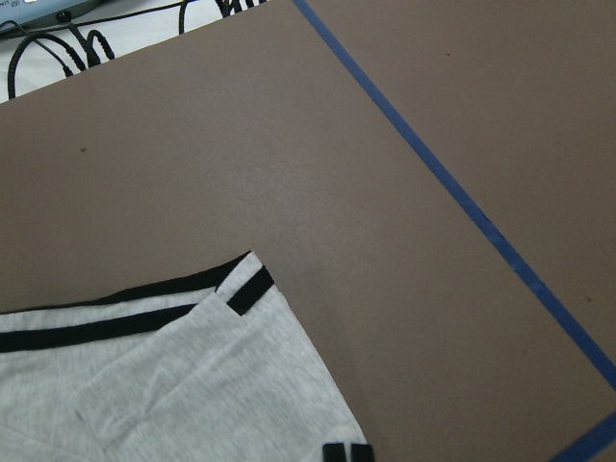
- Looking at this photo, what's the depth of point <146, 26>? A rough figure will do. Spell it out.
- five hundred forty-three millimetres
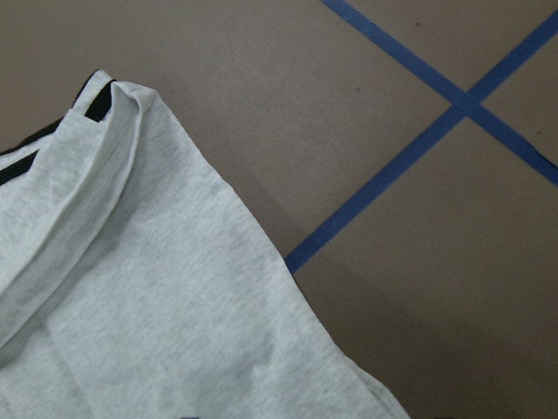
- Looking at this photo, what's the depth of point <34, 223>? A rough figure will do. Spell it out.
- two hundred fifty-nine millimetres
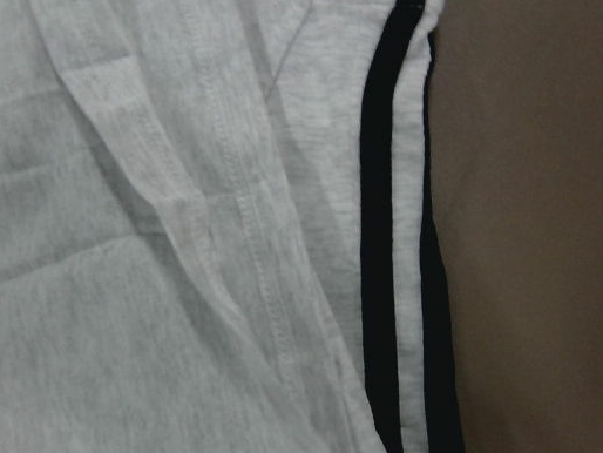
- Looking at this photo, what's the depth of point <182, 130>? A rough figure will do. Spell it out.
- two hundred nine millimetres
